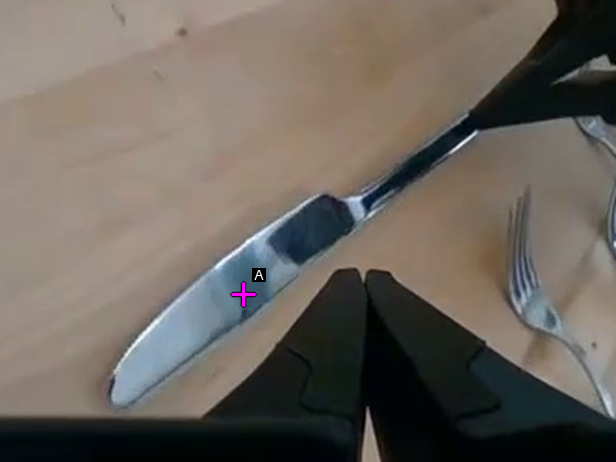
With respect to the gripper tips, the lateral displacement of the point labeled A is 3.0 cm left.
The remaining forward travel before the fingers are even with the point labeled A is 7.6 cm.
